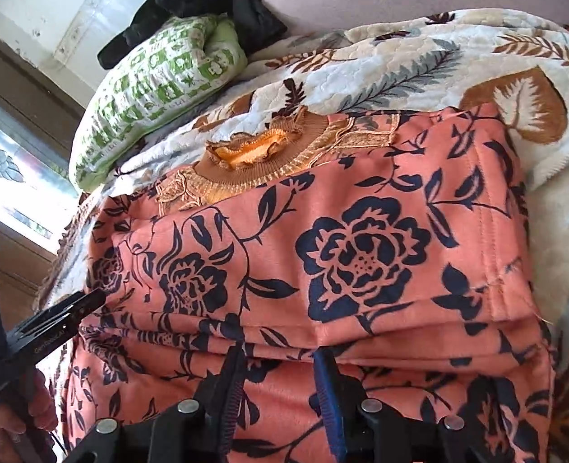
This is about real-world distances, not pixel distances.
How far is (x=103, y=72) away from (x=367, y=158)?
1227 millimetres

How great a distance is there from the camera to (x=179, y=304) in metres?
0.183

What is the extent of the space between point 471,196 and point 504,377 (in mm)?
93

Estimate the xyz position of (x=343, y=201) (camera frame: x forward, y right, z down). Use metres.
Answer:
(0.166, 0.036, -0.019)

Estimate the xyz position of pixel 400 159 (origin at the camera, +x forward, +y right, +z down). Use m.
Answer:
(0.168, 0.076, -0.050)

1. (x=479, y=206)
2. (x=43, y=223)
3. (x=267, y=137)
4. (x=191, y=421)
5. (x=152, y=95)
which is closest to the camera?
(x=191, y=421)

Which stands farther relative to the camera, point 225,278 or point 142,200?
point 142,200

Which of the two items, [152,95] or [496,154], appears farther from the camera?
[152,95]

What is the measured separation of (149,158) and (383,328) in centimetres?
46.6

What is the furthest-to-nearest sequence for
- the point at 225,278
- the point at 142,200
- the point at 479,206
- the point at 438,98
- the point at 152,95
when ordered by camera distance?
the point at 152,95, the point at 142,200, the point at 438,98, the point at 225,278, the point at 479,206

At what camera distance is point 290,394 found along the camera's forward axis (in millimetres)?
128

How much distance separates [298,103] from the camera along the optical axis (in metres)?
0.327

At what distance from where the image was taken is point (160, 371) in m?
0.176

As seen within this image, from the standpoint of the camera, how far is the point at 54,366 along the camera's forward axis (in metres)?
0.295

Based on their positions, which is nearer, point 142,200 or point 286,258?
point 286,258

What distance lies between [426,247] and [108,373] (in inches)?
11.49

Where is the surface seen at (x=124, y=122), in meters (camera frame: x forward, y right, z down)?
(0.461, -0.313, -0.234)

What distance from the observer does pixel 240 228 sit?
0.190 m

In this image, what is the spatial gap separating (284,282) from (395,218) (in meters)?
0.074

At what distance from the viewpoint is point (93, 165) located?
51.1 centimetres

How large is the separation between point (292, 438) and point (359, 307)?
0.253 feet

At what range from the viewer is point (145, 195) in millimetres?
352

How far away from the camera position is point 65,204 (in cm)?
86.1
